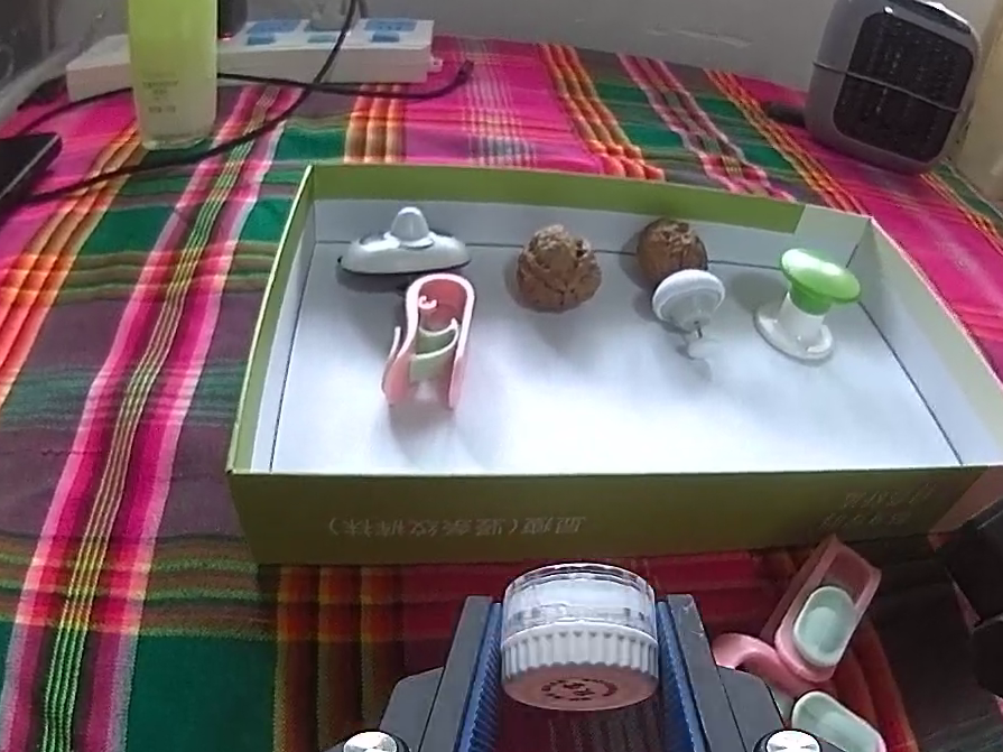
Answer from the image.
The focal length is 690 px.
The way the small white jar must go, vertically in the frame, to land at the green-walled open box at (634, 516) is up.
In distance from the camera, the green-walled open box at (634, 516) compared with the small white jar is farther.
The plaid cloth at (18, 577), when compared with the small white jar in the photo, sits on the left.
Left/right direction to push the green-walled open box at (634, 516) to the plaid cloth at (18, 577): left.
